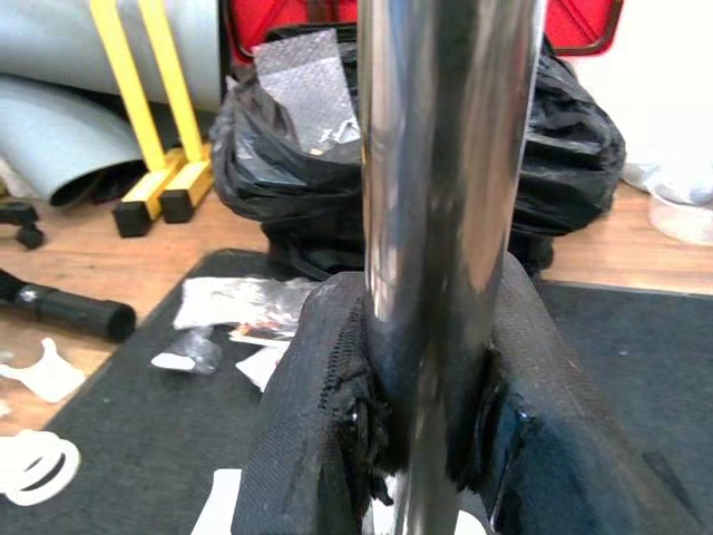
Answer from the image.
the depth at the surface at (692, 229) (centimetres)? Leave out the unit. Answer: 76.2
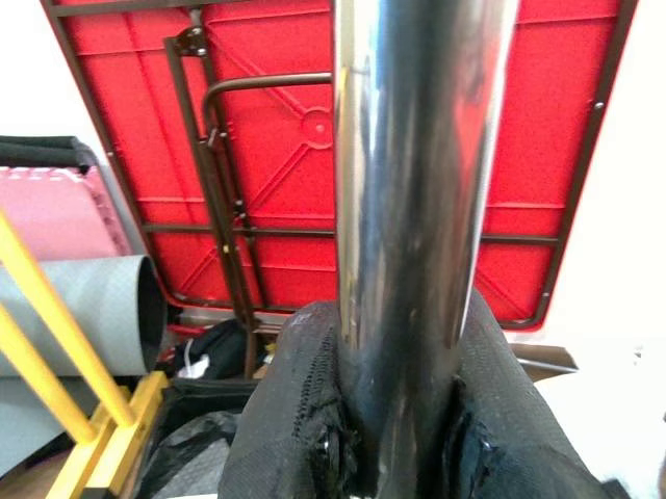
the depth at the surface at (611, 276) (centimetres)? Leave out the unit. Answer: 83.4
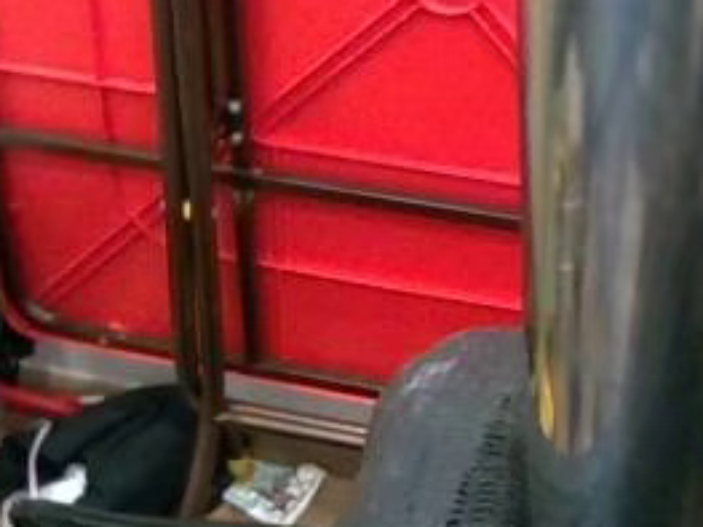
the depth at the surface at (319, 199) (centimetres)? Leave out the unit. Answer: 93.9
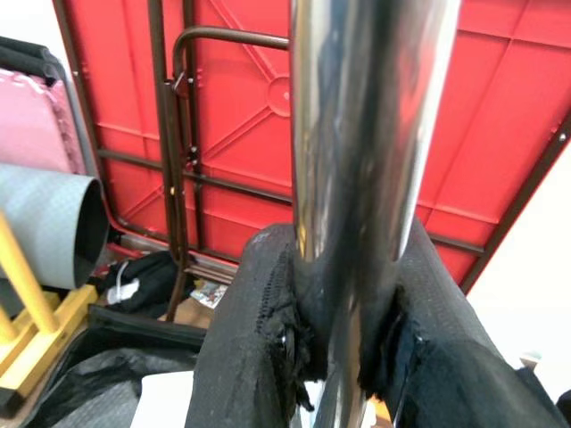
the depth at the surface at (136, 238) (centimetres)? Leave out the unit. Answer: 105.4
